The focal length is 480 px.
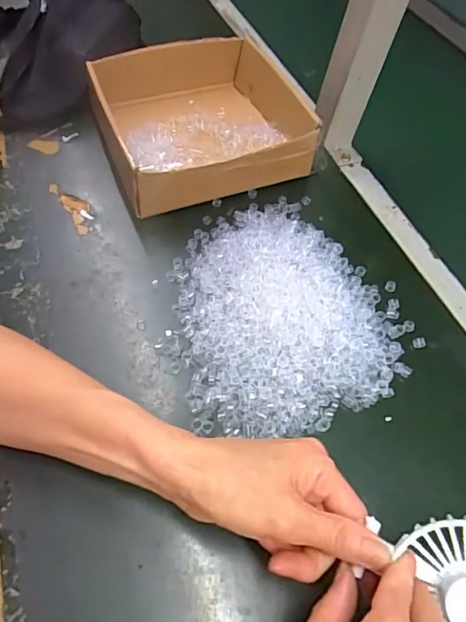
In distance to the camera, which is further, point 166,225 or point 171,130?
point 171,130

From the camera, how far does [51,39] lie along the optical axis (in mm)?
523

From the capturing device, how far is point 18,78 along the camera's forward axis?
0.510m

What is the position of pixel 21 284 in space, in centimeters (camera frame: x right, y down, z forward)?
(-19.0, -2.5, 42.2)

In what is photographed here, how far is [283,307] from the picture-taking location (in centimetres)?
39.4

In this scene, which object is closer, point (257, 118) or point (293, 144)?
point (293, 144)

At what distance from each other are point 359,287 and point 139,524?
0.265m

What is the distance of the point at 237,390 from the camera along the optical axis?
38.4 cm

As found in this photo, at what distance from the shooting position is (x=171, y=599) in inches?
12.89

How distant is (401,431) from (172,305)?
0.684 feet

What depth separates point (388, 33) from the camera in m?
0.458

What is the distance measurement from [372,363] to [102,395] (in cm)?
21.7

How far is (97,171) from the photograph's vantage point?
1.679 feet

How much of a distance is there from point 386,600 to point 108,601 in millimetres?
168

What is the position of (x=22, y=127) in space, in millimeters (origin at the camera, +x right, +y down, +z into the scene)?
(-244, -212, 516)

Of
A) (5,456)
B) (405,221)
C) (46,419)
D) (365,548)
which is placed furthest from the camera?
(405,221)

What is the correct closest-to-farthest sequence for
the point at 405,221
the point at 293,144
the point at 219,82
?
the point at 293,144
the point at 405,221
the point at 219,82

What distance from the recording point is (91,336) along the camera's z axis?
1.337ft

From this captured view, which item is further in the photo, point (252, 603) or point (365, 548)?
point (252, 603)

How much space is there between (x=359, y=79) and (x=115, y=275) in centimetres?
33.1

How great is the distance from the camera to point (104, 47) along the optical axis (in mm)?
553

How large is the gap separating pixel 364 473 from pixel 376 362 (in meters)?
0.086

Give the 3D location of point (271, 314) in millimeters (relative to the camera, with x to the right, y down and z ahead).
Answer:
(30, 0, 391)
